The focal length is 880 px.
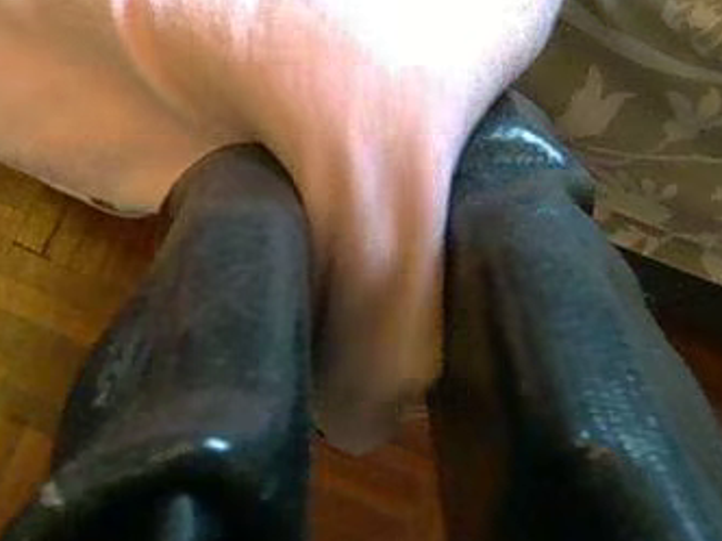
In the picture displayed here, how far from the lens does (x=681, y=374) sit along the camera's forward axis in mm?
67

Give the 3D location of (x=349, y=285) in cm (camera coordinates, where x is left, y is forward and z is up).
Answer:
(0.1, 7.2, -0.1)

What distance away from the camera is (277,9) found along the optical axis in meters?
0.079

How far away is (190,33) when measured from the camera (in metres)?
0.086

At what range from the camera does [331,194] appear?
7.1 cm

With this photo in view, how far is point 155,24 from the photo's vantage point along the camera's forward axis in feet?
0.301

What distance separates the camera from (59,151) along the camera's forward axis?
0.116 m

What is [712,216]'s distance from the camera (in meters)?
0.507

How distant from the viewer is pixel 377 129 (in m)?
0.072

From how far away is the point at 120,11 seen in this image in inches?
3.77
